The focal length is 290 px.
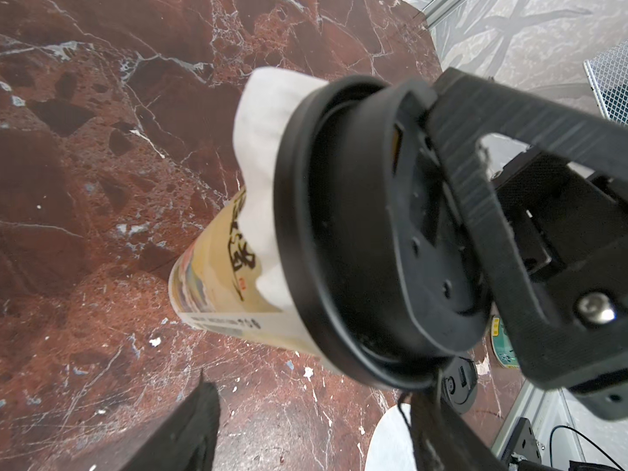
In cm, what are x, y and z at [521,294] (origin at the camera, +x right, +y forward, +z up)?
(5.7, 8.1, -1.5)

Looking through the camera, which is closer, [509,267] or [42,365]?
[509,267]

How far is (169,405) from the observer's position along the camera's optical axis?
0.190 meters

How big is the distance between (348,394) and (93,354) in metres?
0.210

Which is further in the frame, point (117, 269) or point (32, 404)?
point (117, 269)

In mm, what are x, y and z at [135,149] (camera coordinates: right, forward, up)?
(-128, 209, 58)

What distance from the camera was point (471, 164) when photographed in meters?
0.077

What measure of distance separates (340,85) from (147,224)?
7.08 inches

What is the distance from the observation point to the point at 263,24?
0.316 m

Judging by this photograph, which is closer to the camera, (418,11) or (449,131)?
(449,131)

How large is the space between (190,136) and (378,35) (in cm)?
39.0

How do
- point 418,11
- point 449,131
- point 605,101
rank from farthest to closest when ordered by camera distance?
point 418,11 > point 605,101 > point 449,131

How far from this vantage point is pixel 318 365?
266mm

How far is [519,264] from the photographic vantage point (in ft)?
0.262

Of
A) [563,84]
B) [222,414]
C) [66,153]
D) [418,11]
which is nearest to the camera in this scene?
[66,153]

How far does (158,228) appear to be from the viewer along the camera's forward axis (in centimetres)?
20.7

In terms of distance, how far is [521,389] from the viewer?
0.507m

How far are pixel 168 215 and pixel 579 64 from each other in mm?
710

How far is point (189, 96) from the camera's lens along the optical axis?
0.244m

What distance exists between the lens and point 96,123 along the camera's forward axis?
197 mm

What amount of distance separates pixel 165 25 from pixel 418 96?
0.857 ft

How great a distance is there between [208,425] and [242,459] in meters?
0.158

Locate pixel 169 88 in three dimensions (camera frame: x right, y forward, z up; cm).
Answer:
(-11.7, 23.4, 11.1)
